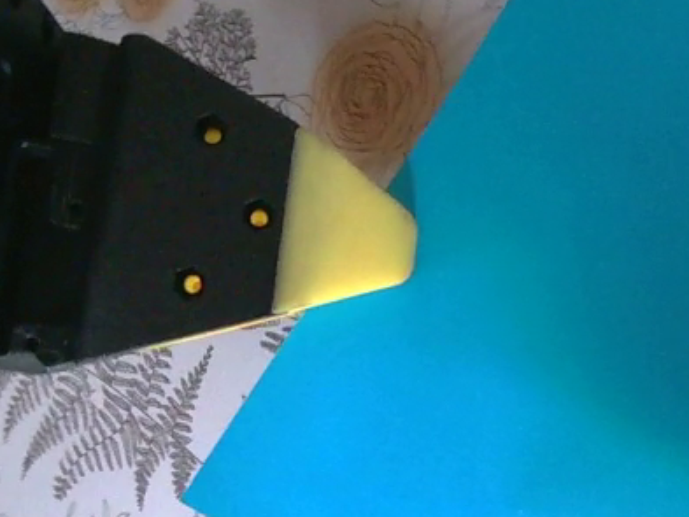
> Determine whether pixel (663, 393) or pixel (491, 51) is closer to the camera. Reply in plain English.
Pixel (663, 393) is closer.
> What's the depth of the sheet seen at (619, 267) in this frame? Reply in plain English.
Roughly 13.7 cm from the viewpoint.
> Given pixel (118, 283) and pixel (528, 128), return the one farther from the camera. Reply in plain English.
I think pixel (528, 128).
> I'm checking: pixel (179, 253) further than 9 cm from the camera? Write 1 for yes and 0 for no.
1
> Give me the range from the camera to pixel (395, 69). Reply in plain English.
Approximately 18.1 cm.
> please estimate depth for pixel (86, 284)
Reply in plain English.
Approximately 12.4 cm.
